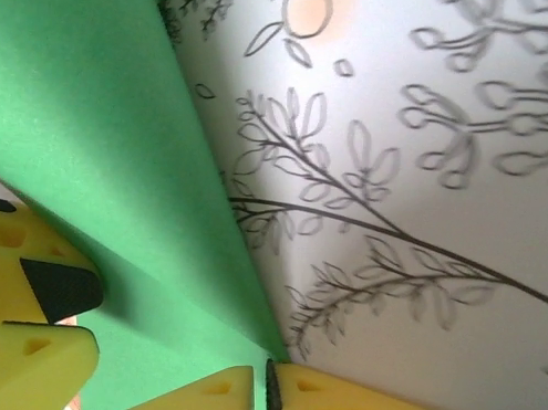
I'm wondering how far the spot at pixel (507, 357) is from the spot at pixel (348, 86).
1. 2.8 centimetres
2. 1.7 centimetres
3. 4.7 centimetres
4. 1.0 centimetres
3
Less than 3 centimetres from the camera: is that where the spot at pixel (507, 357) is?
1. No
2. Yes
1
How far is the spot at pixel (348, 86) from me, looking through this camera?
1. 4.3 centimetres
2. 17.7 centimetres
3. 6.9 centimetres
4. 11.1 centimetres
3
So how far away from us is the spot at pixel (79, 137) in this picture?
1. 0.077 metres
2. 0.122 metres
1
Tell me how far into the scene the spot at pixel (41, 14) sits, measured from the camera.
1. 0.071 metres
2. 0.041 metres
1
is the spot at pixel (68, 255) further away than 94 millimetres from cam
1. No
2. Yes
2
